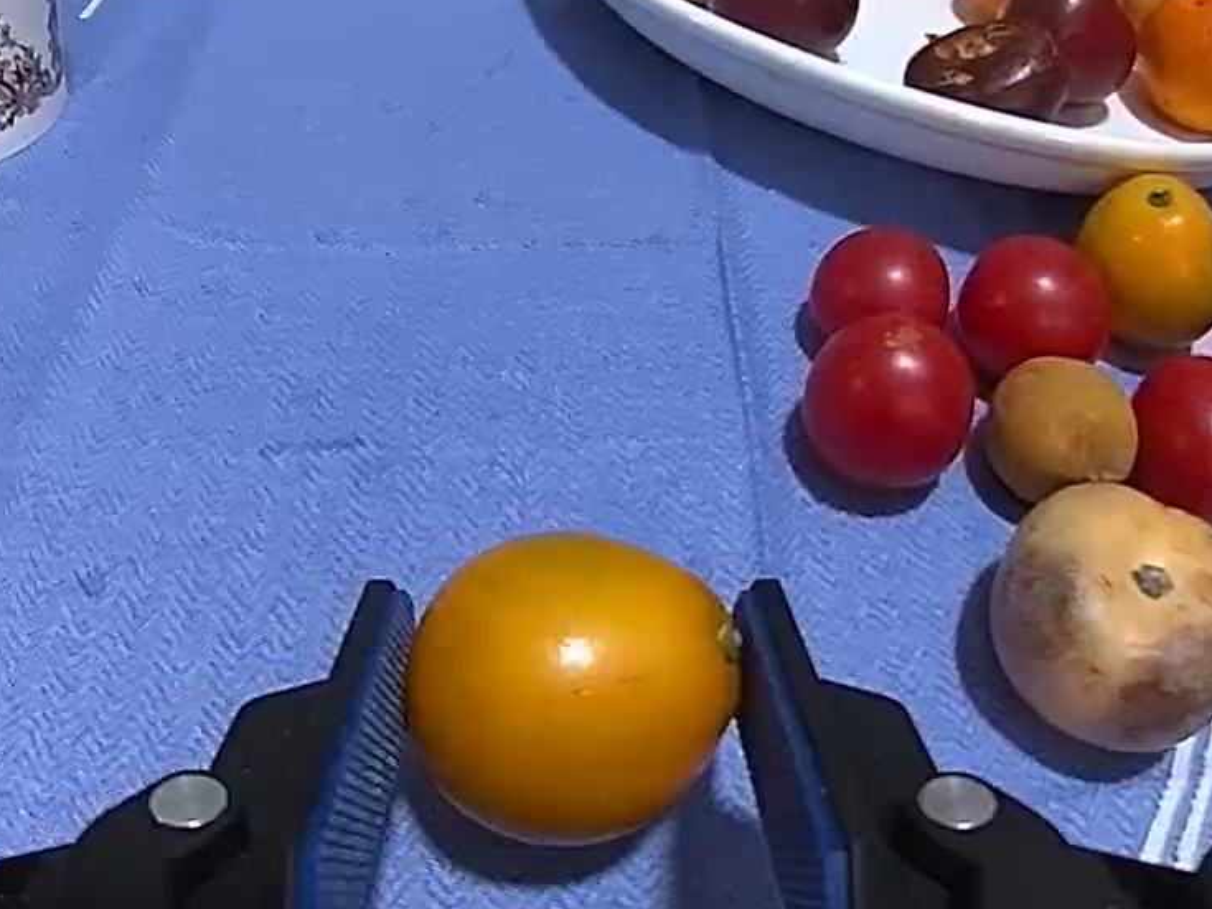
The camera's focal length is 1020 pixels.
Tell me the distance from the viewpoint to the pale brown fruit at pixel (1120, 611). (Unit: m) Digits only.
0.126

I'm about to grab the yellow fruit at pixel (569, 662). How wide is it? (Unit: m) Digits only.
0.035

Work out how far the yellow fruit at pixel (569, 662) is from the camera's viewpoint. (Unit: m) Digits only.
0.101

